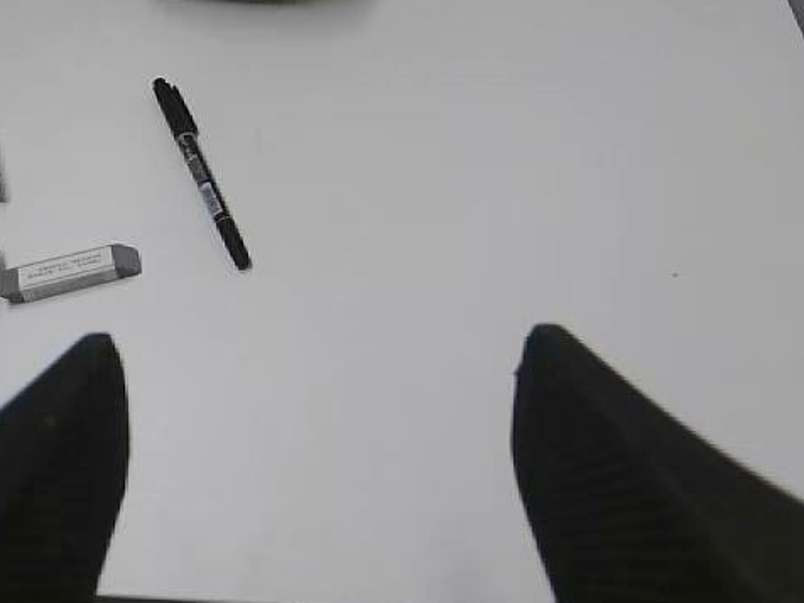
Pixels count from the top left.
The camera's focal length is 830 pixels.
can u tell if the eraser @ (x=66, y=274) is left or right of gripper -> left
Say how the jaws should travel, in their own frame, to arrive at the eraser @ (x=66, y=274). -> left 11.8 cm, down 11.4 cm, forward 25.0 cm
